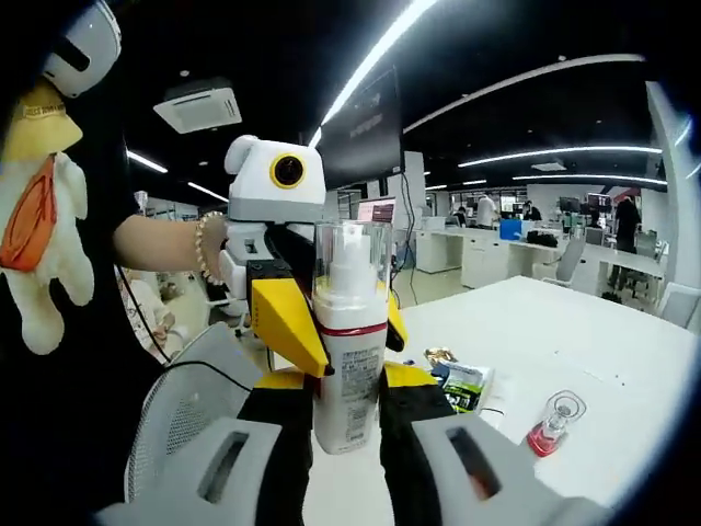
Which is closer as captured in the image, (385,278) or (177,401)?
(385,278)

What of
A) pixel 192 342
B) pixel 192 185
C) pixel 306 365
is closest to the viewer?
pixel 306 365

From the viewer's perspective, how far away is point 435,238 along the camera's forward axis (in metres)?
3.669

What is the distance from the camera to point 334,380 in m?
0.087

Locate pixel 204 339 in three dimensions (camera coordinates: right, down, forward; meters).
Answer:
(-0.221, 0.116, 0.295)

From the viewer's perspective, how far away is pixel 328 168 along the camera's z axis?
995 millimetres

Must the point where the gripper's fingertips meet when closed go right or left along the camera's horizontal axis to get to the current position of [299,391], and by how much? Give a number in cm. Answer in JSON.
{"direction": "left", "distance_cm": 3.0}

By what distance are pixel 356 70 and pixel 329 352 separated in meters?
2.612

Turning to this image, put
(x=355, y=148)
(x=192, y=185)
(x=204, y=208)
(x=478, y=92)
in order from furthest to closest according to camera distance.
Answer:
1. (x=204, y=208)
2. (x=192, y=185)
3. (x=478, y=92)
4. (x=355, y=148)

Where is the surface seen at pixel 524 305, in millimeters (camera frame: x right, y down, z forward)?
(634, 149, 644)

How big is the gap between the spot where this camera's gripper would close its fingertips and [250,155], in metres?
0.161

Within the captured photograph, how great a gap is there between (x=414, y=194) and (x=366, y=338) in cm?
520.1

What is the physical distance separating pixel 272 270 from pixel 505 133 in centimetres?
494.6

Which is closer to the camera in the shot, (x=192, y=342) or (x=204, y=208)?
(x=192, y=342)

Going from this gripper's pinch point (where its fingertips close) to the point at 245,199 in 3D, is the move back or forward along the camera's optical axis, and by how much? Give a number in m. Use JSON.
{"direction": "forward", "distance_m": 0.024}

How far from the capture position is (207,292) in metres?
1.401

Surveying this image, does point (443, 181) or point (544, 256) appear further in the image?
point (443, 181)

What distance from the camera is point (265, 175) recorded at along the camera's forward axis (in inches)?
6.05

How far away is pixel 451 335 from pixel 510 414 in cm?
30.8

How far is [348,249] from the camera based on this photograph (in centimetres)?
8.1

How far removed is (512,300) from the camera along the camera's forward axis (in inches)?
27.65

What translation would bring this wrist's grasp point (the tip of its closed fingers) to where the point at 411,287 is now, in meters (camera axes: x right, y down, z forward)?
(0.856, 0.268, 2.923)

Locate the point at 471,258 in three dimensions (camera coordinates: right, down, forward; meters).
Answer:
(1.662, -0.077, 2.787)

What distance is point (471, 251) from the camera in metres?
2.780

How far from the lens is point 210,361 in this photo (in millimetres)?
280

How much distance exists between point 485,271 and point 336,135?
8.334 ft

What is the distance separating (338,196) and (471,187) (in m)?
3.518
